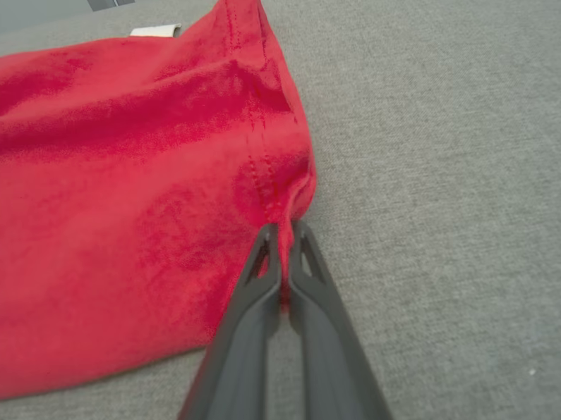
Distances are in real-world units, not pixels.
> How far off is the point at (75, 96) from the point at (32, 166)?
46 mm
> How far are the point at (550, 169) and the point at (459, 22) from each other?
114 mm
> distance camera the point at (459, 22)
197 mm
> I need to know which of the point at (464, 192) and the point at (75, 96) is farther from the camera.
The point at (75, 96)
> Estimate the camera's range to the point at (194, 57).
172 mm
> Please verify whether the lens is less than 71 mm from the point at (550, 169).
No
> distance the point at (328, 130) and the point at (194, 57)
80 mm
